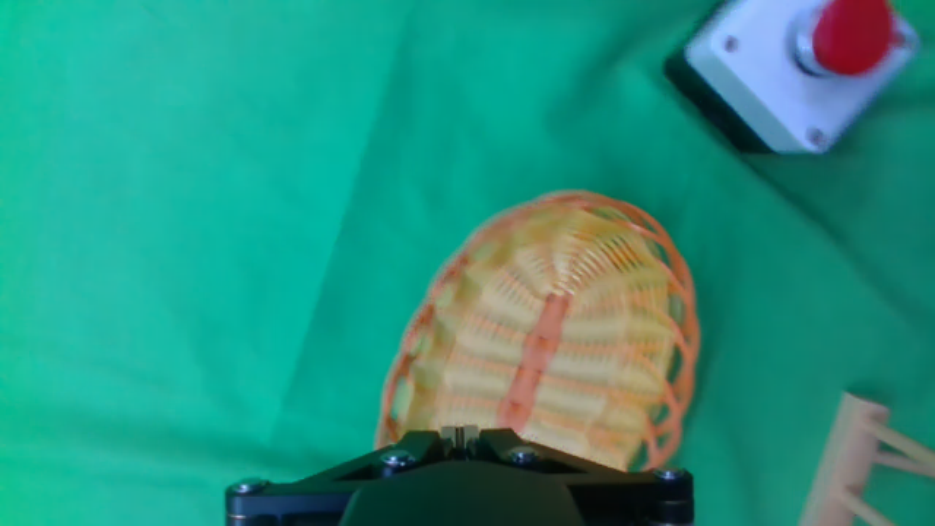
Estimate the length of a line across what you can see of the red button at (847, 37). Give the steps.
True span ≈ 3.3 cm
Edges: (813, 37), (893, 37)
Span in pixels = 893 - 813 = 80 px
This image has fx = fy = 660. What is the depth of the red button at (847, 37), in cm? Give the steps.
Depth = focal length · true span / span in pixels = 660 · 3.3 / 80 = 27.2 cm
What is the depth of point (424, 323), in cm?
33.1
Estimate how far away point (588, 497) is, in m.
0.12
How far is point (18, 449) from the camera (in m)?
0.35
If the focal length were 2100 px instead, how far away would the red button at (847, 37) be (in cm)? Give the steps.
Depth = focal length · true span / span in pixels = 2100 · 3.3 / 80 = 86.6 cm
